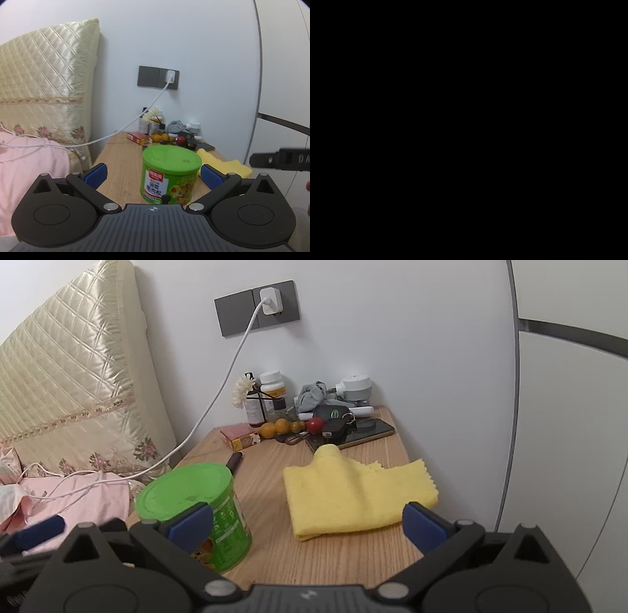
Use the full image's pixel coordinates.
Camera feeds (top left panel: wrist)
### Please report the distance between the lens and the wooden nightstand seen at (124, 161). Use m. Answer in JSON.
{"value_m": 0.356}

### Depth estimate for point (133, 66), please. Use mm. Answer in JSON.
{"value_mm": 549}

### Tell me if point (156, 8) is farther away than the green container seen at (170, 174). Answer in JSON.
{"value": true}

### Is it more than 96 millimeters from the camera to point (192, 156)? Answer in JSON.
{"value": true}

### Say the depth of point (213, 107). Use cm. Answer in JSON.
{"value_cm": 61.5}

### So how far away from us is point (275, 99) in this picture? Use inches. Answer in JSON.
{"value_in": 19.6}

